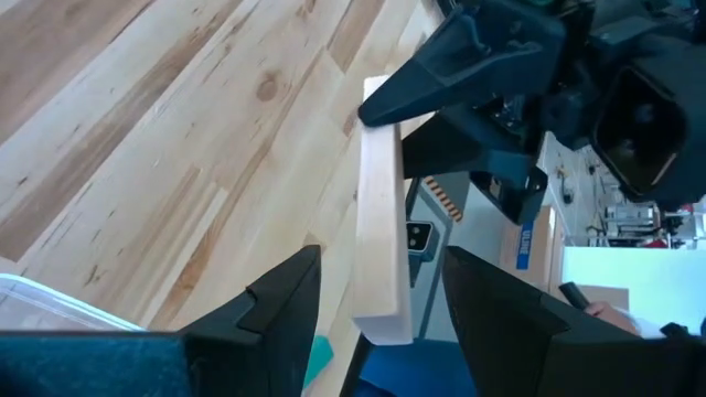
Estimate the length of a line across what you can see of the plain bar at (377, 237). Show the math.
Physical size ≈ 8.6 cm
Edge pixels: (372, 128), (383, 345)
Apparent size = √((383 − 372)² + (345 − 128)²) = 217 px
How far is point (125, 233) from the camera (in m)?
0.250
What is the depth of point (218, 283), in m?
0.299
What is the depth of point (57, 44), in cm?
22.8
